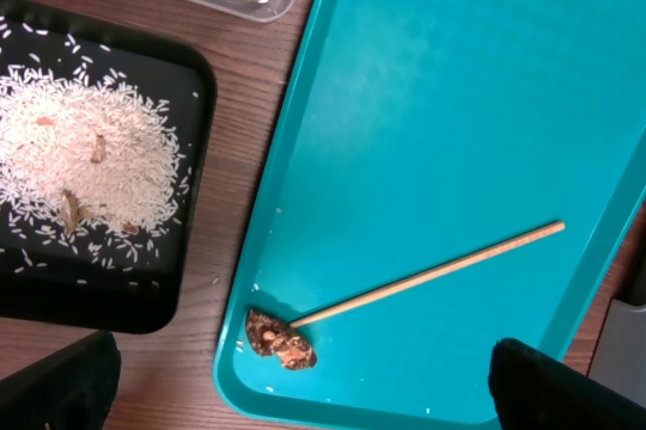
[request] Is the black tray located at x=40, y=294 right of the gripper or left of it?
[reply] left
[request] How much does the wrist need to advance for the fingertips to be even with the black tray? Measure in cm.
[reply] 14.8
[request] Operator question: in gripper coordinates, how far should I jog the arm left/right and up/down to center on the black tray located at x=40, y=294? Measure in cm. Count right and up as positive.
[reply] -18.7, -9.7
